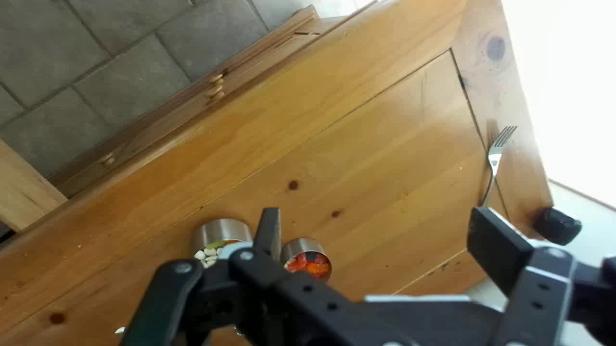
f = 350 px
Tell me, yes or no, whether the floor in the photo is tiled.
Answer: Yes, it is.
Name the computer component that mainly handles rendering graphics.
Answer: The GPU (graphics card)
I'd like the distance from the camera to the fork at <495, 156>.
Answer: About 50.1 cm
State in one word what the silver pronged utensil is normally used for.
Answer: Eating
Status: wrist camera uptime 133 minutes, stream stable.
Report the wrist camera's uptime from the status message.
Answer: 133 minutes
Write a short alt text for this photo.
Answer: A robot gripper hovers over a wooden surface holding a fork and small round metal containers, with grey floor tiles beyond.
